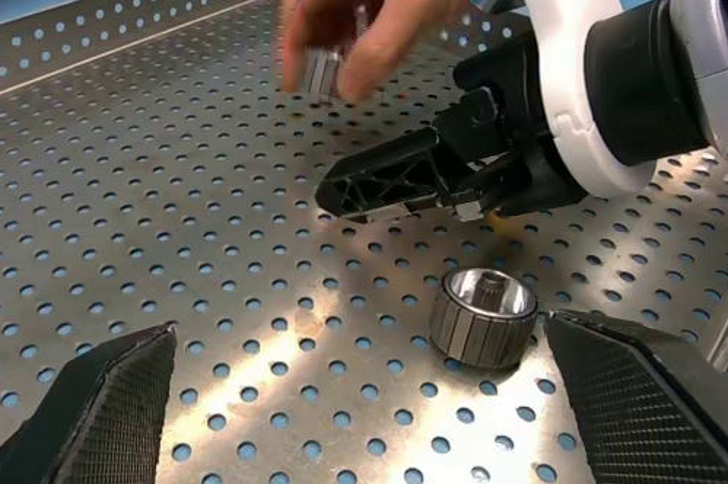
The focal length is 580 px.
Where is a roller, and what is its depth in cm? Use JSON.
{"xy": [485, 315], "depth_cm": 20.3}
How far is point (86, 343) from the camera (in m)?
0.218
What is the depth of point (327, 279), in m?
0.244
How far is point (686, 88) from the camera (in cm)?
16.7
